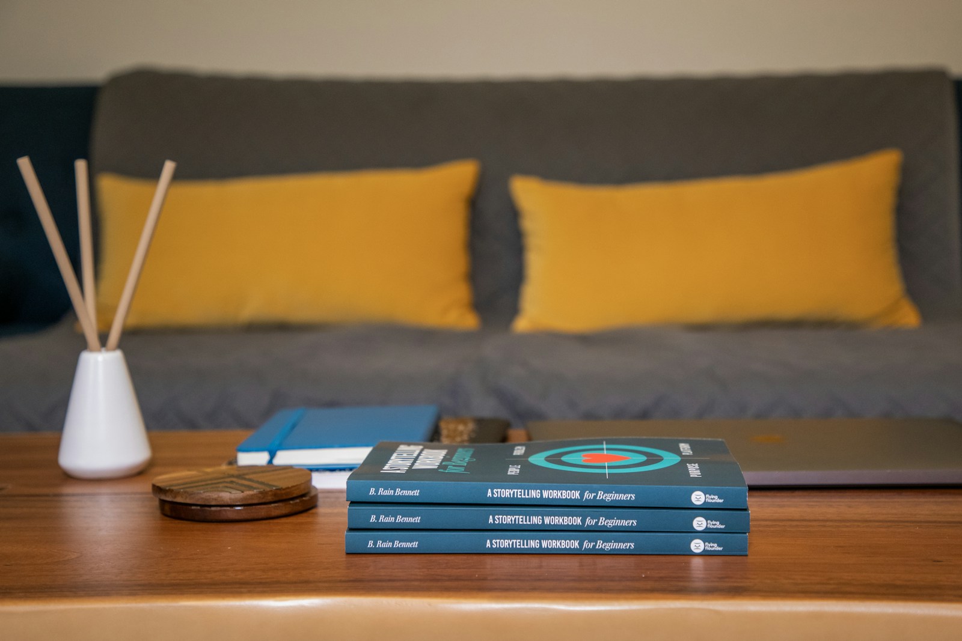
I'd like to know the width of the reed diffuser stick seen at (59, 252). I need it in inches. Reply in plain English. 0.3 inches
If you stretched a string from the yellow lumbar pillow seen at (716, 250) straight to the wooden coaster seen at (234, 485), how long would it be (inches)? Reply in plain English. That's roughly 35.2 inches.
When you look at this photo, can you tell me which of the two, the teal book cover seen at (538, 541) or the yellow lumbar pillow seen at (716, 250), is positioned farther away from the camera that took it? Reply in plain English. The yellow lumbar pillow is deeper.
What does the teal book cover seen at (538, 541) measure lengthwise (inches)? Reply in plain English. 8.9 inches end to end.
What's the physical length of the wooden coaster seen at (234, 485) (inches)? Reply in plain English. Around 3.9 inches long.
Length of the yellow lumbar pillow seen at (716, 250) (longest side) (inches)? Reply in plain English. Roughly 17.7 inches at its longest.
